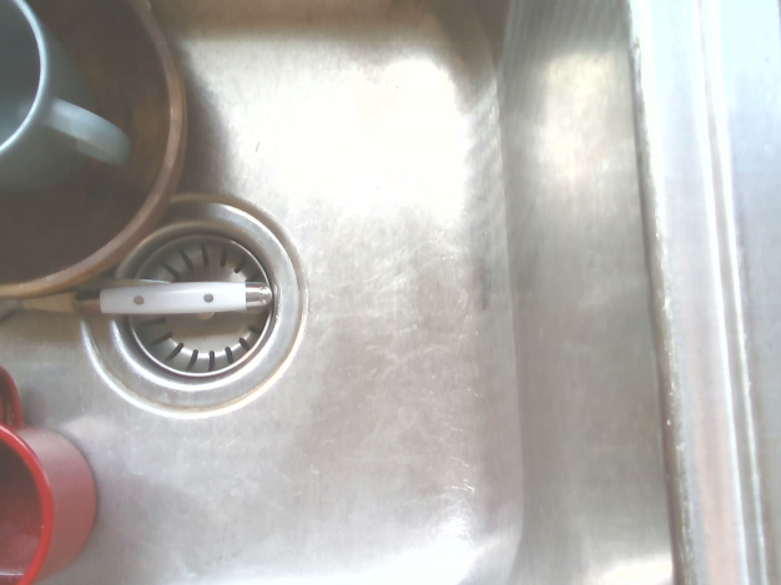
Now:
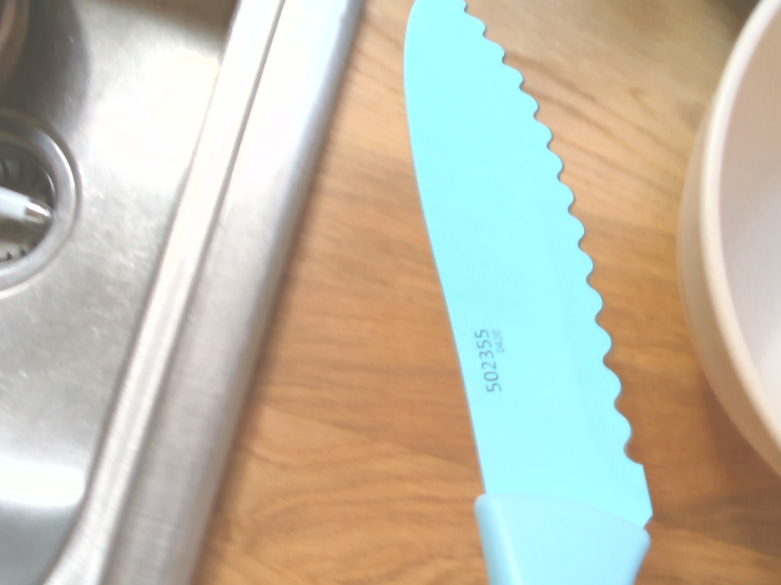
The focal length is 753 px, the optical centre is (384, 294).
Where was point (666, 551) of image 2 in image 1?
out of view
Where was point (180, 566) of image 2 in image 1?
out of view
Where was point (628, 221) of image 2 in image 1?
out of view
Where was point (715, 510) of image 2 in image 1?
out of view
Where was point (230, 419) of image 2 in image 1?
out of view
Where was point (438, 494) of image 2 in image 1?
out of view
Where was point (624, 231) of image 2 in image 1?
out of view
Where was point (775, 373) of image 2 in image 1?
out of view
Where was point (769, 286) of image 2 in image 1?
out of view
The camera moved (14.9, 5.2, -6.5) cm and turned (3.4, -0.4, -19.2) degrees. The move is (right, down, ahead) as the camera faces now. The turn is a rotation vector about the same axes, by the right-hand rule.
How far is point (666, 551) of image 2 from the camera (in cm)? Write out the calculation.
In image 1: out of view, so can't triangulate
Estimated depth ~ 26.3 cm
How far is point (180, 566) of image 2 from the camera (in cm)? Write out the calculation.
In image 1: out of view, so can't triangulate
Estimated depth ~ 25.0 cm
